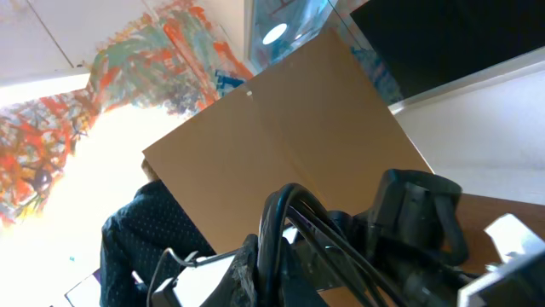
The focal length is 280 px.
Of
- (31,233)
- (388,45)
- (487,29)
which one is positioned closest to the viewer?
(487,29)

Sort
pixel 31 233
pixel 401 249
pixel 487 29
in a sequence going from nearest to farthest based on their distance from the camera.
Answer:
1. pixel 401 249
2. pixel 487 29
3. pixel 31 233

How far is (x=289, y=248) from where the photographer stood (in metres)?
0.082

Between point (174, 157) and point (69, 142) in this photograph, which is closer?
point (174, 157)

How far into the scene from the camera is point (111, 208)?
2.640m

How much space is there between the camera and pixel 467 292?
0.626ft

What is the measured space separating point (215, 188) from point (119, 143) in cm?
211.8

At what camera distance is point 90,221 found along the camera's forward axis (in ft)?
8.602

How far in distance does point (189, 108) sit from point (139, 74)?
0.566m

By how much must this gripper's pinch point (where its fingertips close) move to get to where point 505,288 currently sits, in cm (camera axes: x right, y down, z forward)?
(14.5, 4.9, 7.5)

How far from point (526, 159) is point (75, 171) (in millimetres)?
3156

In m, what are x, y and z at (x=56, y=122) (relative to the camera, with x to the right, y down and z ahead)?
(-2.014, -0.281, 2.580)

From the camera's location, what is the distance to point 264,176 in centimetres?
97.1

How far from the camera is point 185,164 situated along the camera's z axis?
3.080 ft

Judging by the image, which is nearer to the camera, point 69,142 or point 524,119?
point 524,119

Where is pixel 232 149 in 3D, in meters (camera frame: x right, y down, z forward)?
(-0.132, -0.009, 0.958)

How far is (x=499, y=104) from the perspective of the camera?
0.655 meters

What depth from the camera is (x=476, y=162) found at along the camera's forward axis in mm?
834

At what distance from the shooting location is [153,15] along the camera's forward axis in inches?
103.02

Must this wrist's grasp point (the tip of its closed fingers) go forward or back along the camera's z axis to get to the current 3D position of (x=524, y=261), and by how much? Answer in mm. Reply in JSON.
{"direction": "forward", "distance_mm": 77}

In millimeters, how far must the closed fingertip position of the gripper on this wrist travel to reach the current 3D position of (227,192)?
878

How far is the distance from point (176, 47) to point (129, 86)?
0.589 m

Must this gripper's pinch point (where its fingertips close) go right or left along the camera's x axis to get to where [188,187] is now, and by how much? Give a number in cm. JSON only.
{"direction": "left", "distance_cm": 27.7}

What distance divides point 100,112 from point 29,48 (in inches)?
27.34

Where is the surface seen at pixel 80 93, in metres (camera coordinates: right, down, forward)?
(-1.791, -0.554, 2.586)

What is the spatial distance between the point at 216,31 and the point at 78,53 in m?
1.255
